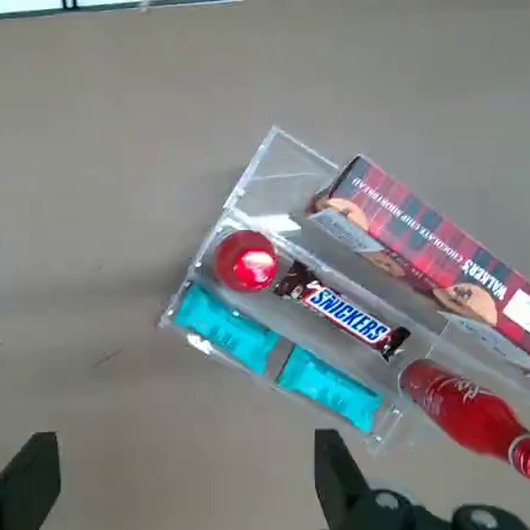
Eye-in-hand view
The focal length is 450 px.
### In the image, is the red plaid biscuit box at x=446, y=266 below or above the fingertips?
above

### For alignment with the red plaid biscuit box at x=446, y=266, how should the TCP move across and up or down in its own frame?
16.8 centimeters to the right; 4.5 centimeters up

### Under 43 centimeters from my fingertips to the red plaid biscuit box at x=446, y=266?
yes

